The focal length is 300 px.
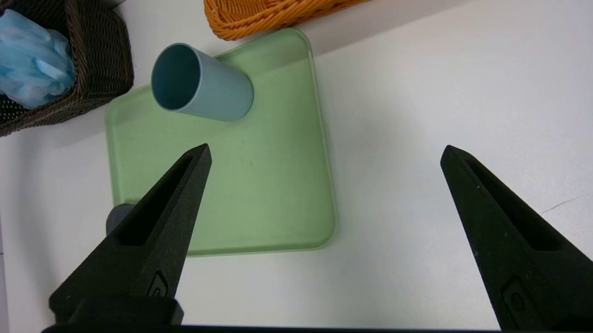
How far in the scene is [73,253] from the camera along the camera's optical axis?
22.14 inches

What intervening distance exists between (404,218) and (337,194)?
77 mm

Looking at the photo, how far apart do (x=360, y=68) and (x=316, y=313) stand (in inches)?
11.38

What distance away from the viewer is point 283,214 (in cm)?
37.3

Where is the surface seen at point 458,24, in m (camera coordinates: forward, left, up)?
(0.298, -0.160, 0.144)

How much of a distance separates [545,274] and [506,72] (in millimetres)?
286

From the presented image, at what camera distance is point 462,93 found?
295 millimetres

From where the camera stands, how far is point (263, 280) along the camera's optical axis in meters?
0.385

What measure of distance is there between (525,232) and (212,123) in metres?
0.401

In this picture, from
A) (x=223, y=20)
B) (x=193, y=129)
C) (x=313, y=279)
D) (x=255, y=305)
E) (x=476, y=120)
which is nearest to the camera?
(x=476, y=120)

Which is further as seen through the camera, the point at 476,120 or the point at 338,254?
the point at 338,254

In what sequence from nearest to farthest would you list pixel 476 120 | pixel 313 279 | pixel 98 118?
pixel 476 120
pixel 313 279
pixel 98 118

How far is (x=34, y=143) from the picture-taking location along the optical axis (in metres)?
0.627

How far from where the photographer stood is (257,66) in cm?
39.3

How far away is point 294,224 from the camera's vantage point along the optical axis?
14.43 inches

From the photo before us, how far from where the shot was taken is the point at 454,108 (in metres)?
0.298

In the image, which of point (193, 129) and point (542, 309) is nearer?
point (542, 309)

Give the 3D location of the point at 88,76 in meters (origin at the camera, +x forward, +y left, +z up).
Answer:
(0.399, 0.282, 0.124)

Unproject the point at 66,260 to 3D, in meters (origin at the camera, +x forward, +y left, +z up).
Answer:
(0.572, 0.448, -0.178)

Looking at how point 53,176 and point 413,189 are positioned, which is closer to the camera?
point 413,189

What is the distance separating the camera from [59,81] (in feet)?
1.512

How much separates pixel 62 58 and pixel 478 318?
65.0 centimetres

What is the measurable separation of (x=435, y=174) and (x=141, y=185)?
43.0 centimetres
